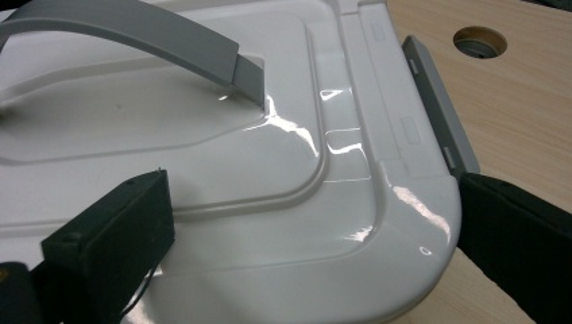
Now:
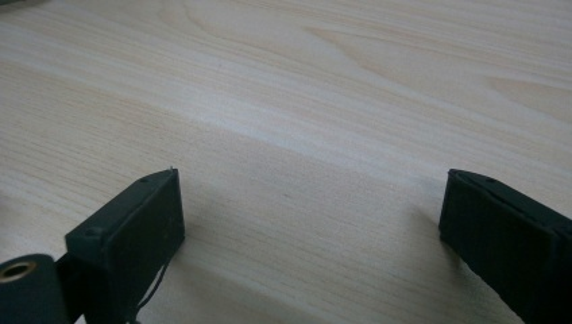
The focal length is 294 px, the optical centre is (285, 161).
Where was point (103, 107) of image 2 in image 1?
out of view
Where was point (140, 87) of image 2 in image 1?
out of view
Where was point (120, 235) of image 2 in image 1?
on the gripper
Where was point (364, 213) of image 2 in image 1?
out of view
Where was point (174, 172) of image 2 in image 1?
on the gripper
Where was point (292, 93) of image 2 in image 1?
out of view
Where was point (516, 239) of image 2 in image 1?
on the gripper
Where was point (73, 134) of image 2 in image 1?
out of view
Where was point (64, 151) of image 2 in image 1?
out of view
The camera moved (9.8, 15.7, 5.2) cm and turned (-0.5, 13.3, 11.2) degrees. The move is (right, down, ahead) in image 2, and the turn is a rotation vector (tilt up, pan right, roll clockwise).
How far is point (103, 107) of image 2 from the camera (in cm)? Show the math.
Same point in image 1: out of view, so can't triangulate
Depth ≈ 12.6 cm
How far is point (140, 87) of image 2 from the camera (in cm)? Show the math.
Same point in image 1: out of view, so can't triangulate
Depth ≈ 13.1 cm
